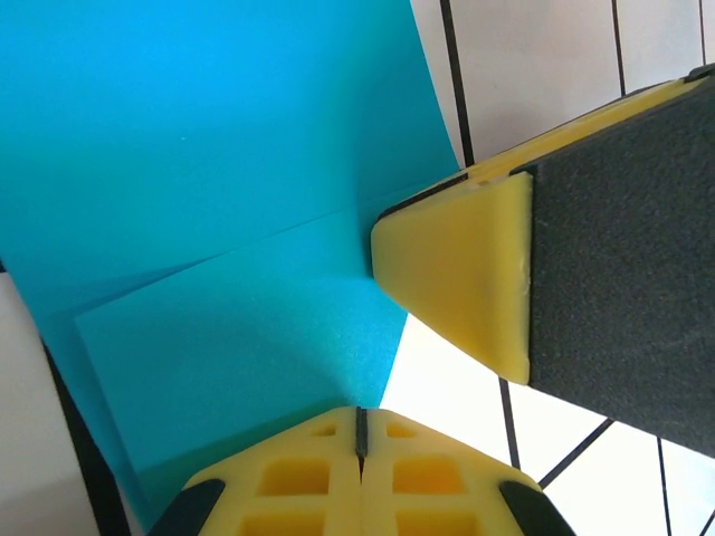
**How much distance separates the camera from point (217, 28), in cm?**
7.9 cm.

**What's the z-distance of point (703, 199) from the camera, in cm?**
5.5 cm.

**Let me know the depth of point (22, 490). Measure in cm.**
6.3 cm.

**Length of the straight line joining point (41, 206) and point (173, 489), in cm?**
5.1 cm.

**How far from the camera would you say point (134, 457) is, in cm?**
7.2 cm.

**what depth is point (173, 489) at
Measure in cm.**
7.5 cm.

